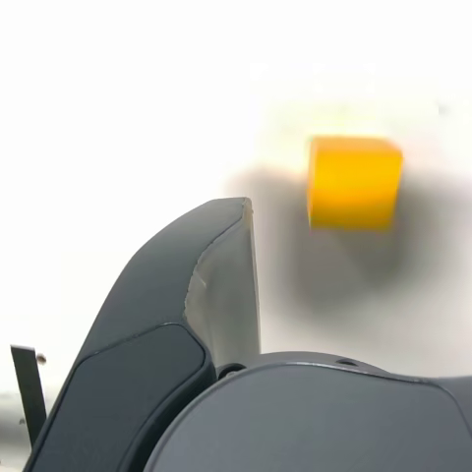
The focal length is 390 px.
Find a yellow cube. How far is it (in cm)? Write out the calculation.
Pixel: (353, 171)
Edge pixels: (308, 181), (398, 184)
Apparent size = sqrt((398 - 308)^2 + (184 - 181)^2) = 90 px
Actual size ≈ 4.3 cm
Depth = focal length * actual size / apparent size = 390 * 4.3 / 90 = 18.6 cm
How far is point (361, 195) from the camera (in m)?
0.185
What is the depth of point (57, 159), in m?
0.233
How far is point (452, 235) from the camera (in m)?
0.232
